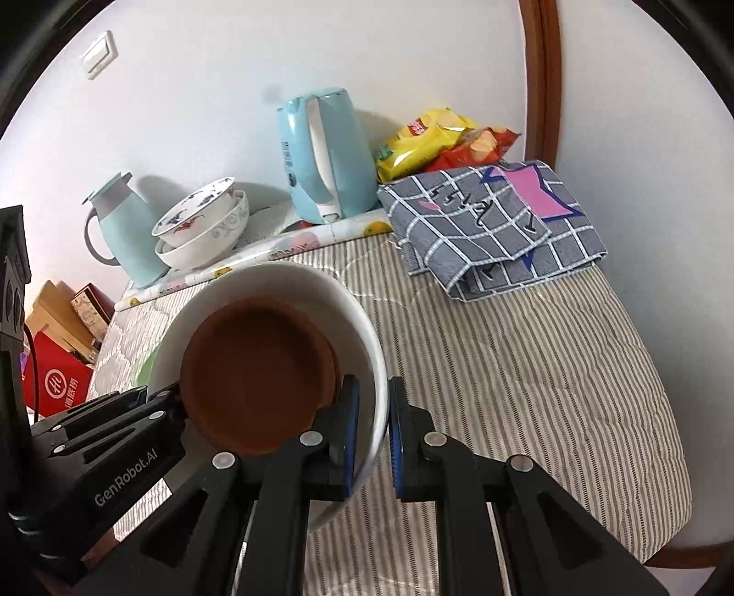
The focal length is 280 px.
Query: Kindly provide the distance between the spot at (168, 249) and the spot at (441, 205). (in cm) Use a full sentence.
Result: The spot at (168, 249) and the spot at (441, 205) sit about 45.7 cm from each other.
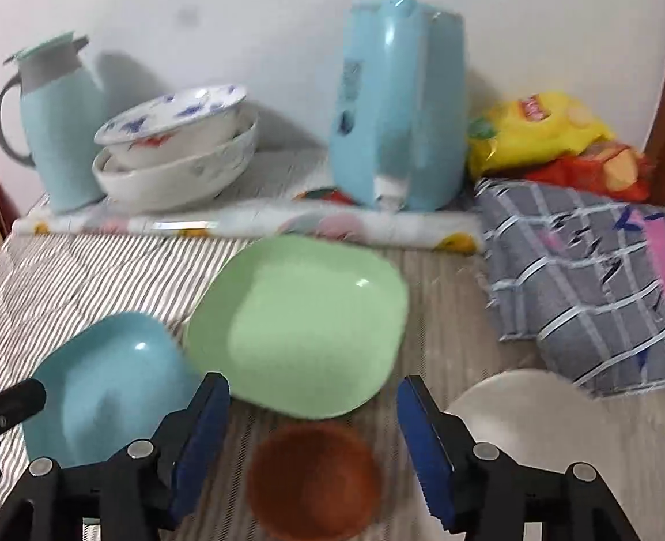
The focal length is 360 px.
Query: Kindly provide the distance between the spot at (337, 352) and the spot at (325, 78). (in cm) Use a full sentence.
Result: The spot at (337, 352) and the spot at (325, 78) sit about 33.3 cm from each other.
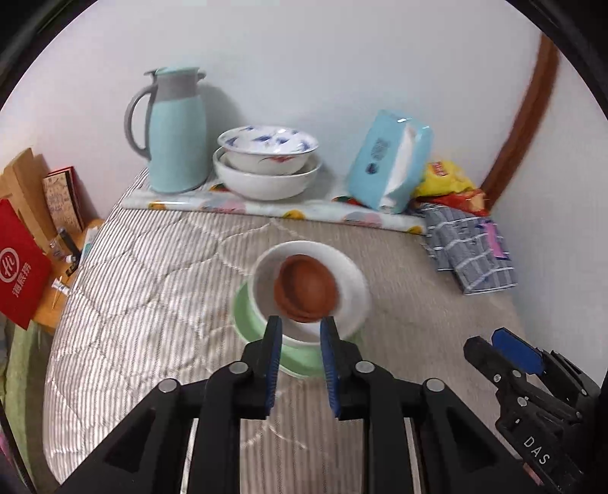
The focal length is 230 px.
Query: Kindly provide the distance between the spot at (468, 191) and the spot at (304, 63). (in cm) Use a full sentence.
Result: The spot at (468, 191) and the spot at (304, 63) sit about 46.5 cm from each other.
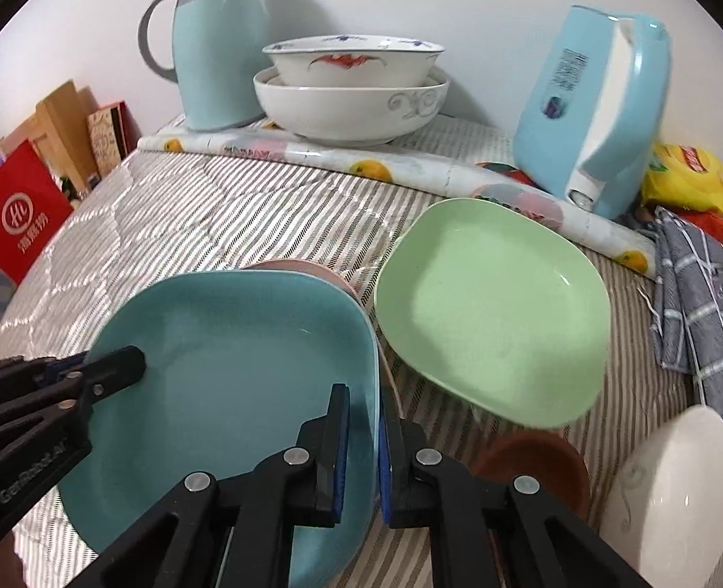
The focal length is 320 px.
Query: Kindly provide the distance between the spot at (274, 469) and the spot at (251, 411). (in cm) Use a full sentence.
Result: The spot at (274, 469) and the spot at (251, 411) sit about 6.9 cm from each other.
